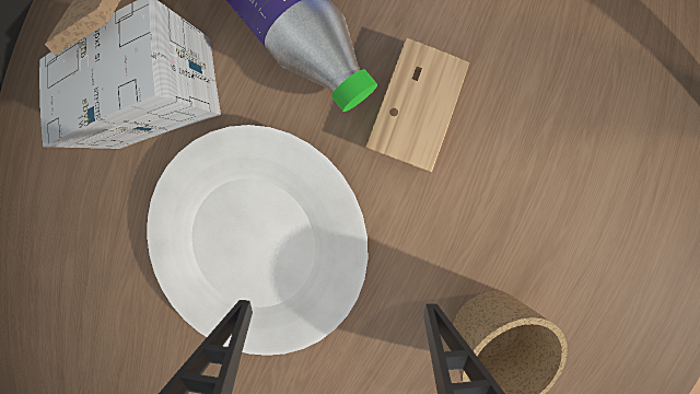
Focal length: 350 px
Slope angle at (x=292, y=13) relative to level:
1°
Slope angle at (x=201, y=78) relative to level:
90°
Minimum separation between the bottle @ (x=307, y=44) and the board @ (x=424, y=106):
1 centimeter
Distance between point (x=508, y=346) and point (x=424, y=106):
22 centimeters
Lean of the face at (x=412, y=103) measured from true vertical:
90°
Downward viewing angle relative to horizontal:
83°
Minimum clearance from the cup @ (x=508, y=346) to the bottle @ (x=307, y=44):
17 centimeters
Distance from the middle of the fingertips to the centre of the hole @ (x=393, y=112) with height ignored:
9 centimeters
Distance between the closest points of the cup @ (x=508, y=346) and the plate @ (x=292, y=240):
8 centimeters
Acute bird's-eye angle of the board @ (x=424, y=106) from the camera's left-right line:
70°
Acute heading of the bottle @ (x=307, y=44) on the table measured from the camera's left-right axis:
52°
